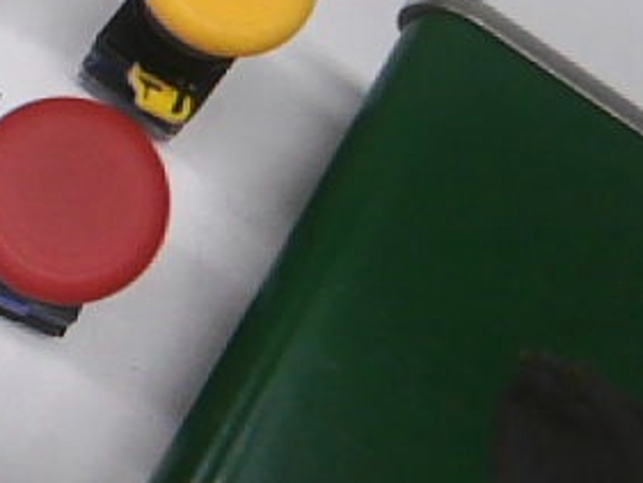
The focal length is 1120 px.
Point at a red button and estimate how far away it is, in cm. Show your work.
Position in the image: (65, 191)
Endpoints: (65, 99), (65, 303)
Size in the image = 303 − 99 = 204 px
Actual size ≈ 3.8 cm
Distance = focal length × actual size ÷ size in the image = 1120 × 3.8 ÷ 204 = 20.9 cm
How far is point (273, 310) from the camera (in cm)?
21.9
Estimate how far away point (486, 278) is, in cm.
22.6
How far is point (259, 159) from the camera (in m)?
0.29
